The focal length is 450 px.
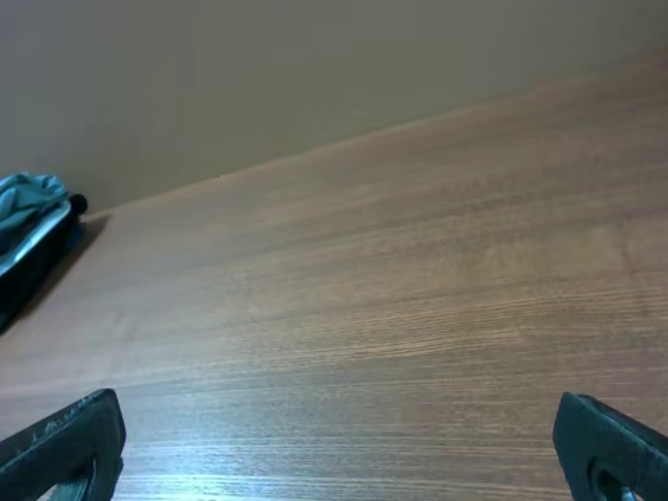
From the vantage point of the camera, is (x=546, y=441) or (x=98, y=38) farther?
(x=98, y=38)

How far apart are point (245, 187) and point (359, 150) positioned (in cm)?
17.0

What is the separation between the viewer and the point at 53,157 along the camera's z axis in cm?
72.6

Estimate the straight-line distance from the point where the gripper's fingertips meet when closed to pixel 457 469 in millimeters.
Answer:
178

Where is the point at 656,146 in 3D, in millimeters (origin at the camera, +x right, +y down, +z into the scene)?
(279, -90, 377)

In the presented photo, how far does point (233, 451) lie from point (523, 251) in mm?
255

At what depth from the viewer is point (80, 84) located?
633mm

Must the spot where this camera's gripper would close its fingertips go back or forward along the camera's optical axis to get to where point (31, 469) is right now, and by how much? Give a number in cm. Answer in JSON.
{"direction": "back", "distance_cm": 2.6}

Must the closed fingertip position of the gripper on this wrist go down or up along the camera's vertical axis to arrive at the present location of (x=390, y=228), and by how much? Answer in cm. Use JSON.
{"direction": "up", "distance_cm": 5.5}

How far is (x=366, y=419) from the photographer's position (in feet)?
0.933

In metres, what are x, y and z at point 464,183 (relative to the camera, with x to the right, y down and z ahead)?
(0.129, -0.067, 0.444)

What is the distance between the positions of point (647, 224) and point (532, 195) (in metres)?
0.096

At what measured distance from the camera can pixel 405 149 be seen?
0.547 m

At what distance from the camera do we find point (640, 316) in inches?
10.44

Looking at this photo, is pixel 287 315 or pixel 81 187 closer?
pixel 287 315

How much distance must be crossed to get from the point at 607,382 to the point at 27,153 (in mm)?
834

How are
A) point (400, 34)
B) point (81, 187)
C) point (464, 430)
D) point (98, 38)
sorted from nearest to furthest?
point (464, 430) → point (400, 34) → point (98, 38) → point (81, 187)

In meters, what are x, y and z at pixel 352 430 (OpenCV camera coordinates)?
(0.012, 0.113, 0.282)

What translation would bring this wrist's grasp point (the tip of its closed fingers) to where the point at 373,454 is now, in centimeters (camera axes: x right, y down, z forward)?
(2.0, 8.5, 17.0)

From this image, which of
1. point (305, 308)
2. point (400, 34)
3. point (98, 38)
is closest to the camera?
point (305, 308)

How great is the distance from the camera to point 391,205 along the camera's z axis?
461mm

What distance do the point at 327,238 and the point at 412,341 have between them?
0.569 ft

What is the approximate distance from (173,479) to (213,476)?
0.033 meters

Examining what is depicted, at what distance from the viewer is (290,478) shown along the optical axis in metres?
0.273

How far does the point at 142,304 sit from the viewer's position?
1.629 feet

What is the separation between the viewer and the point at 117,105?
645mm

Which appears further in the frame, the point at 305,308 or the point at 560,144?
the point at 560,144
